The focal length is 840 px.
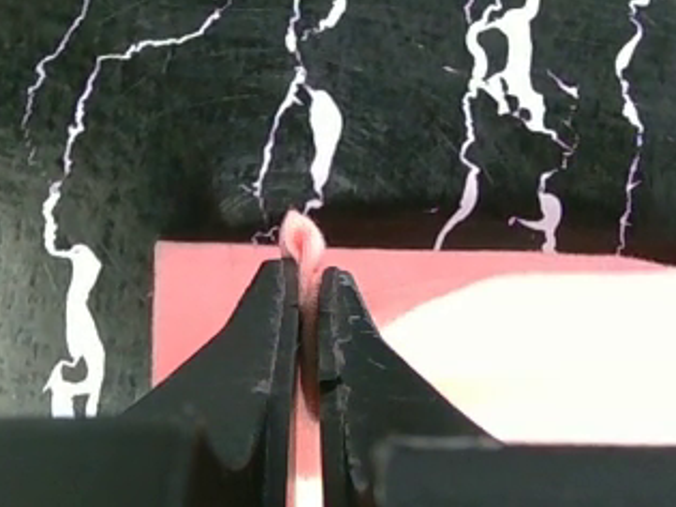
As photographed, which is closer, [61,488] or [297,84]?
[61,488]

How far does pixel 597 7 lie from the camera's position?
0.775 feet

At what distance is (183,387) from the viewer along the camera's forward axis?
0.091 meters

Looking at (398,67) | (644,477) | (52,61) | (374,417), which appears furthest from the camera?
(398,67)

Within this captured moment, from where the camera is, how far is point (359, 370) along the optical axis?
0.098m

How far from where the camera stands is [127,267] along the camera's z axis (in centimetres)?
21.1

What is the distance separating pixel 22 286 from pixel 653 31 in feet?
0.619

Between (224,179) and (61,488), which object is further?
(224,179)

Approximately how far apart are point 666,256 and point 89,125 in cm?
16.8

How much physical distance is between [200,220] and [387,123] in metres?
0.056

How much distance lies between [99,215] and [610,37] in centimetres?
15.1

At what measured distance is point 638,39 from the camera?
9.47 inches

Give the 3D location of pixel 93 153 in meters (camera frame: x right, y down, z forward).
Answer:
(-0.061, -0.025, 0.206)

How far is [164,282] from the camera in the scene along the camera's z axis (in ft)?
0.700

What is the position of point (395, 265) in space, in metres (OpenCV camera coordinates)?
(0.016, 0.003, 0.228)

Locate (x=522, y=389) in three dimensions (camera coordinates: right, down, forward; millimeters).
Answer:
(47, 35, 219)

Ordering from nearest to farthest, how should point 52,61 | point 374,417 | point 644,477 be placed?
point 644,477 → point 374,417 → point 52,61

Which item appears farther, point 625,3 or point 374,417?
point 625,3

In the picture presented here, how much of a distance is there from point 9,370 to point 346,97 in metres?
0.110

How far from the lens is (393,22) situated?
0.222 metres

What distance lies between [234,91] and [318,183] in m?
0.033

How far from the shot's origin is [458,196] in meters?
0.231

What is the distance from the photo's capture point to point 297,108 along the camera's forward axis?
0.218m
